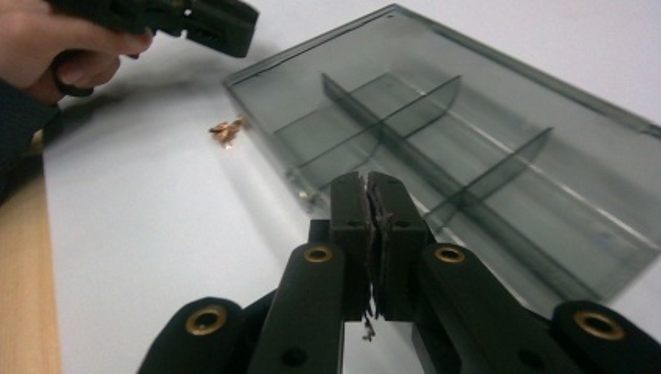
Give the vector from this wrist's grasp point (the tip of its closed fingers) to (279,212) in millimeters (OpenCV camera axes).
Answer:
(-36, 8, 74)

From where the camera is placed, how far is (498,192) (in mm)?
172

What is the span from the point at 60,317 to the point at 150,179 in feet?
0.283

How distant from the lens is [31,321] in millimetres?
167

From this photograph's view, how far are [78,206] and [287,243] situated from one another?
14.0cm

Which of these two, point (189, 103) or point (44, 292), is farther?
point (189, 103)

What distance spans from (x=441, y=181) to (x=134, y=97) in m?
0.250

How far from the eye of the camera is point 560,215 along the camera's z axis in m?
0.161

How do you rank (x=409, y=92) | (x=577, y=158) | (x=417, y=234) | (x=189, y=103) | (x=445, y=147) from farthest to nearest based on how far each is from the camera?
(x=189, y=103), (x=409, y=92), (x=445, y=147), (x=577, y=158), (x=417, y=234)

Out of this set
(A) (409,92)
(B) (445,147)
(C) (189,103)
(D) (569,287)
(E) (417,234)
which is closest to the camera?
(E) (417,234)

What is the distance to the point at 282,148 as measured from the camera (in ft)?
0.697

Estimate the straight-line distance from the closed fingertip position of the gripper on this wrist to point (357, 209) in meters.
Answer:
0.032

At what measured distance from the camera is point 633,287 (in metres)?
0.138

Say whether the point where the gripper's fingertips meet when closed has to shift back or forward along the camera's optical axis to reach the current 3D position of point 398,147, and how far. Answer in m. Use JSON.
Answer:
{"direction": "forward", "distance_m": 0.065}

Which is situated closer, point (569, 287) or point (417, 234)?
point (417, 234)

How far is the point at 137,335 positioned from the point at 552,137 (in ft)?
0.718

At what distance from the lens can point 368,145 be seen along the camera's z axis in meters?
0.198

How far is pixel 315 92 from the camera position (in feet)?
0.725

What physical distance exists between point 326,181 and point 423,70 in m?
0.103

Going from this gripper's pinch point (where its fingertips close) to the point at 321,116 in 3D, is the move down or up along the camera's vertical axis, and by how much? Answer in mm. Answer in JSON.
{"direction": "up", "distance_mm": 53}

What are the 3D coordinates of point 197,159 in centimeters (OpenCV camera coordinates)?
(-8.6, -1.7, 22.0)

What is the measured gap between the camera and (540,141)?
16.4cm

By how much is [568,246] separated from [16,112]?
1.058 feet

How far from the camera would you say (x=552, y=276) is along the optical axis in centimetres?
14.3

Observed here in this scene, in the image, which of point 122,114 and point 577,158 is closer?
point 577,158

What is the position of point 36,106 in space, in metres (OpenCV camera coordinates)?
(-0.196, -0.053, 0.224)

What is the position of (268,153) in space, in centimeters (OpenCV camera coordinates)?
(-3.8, -2.1, 21.4)
